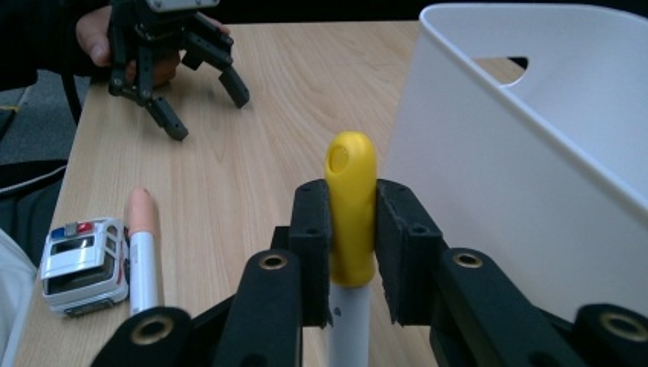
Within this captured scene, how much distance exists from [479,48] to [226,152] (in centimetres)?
22.6

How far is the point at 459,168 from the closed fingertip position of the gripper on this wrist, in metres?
0.089

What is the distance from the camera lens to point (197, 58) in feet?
1.138

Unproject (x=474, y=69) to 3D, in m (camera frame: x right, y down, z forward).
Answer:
(0.068, -0.051, 0.148)

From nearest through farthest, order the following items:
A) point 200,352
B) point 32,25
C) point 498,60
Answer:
1. point 200,352
2. point 32,25
3. point 498,60

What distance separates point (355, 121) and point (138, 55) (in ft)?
0.714

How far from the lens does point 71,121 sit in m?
1.249

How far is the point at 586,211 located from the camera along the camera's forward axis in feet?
0.369

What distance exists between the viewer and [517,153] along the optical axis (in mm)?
135

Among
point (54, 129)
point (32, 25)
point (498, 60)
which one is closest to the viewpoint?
point (32, 25)

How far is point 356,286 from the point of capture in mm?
111

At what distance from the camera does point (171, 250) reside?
0.768 feet

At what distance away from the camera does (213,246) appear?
9.43 inches

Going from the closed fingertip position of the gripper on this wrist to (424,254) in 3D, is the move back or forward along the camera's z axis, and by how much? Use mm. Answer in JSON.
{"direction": "back", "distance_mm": 38}

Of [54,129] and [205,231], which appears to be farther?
[54,129]

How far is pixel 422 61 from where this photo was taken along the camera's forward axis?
188 mm

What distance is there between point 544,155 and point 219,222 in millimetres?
213

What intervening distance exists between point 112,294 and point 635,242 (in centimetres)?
24.3

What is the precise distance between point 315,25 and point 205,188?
38.9 centimetres

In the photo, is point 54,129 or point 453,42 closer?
point 453,42

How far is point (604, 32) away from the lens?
0.245 m

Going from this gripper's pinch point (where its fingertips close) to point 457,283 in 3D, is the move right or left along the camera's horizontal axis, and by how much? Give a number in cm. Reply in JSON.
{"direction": "right", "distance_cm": 1.6}

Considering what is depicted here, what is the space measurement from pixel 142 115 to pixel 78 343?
0.223 metres

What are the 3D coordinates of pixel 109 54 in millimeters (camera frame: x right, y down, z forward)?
(-186, -113, 286)

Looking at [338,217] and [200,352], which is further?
[338,217]

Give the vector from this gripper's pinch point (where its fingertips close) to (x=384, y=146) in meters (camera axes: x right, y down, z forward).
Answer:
(0.054, -0.046, 0.231)

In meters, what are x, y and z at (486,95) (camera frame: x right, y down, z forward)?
(0.071, -0.038, 0.144)
